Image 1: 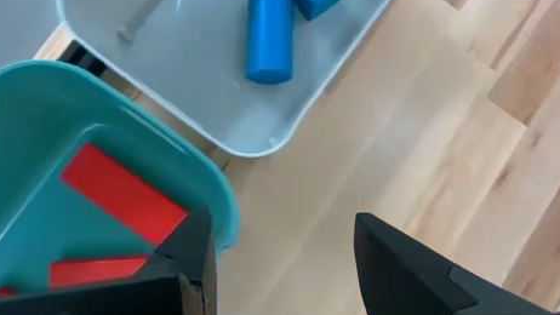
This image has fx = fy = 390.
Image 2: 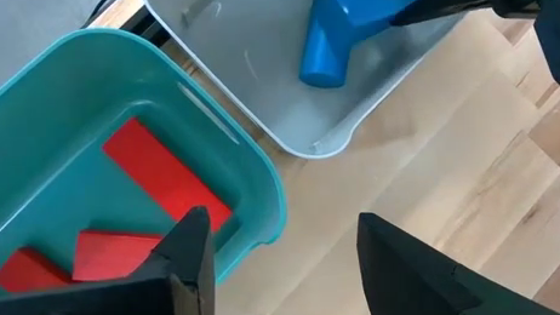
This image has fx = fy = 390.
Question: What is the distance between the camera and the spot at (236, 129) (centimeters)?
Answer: 19.5

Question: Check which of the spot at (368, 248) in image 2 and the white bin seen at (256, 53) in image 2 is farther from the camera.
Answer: white bin seen at (256, 53) in image 2

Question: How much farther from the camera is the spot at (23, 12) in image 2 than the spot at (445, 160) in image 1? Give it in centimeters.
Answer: 66.6

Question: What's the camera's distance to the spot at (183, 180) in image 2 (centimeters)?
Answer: 25.4

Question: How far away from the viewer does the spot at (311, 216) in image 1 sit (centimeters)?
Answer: 27.2

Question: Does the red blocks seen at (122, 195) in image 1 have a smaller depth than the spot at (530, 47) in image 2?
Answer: yep

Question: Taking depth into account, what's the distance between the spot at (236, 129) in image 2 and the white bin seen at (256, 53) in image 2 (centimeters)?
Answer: 9.9

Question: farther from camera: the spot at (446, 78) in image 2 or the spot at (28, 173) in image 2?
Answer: spot at (446, 78) in image 2

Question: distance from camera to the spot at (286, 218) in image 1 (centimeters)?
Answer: 27.0

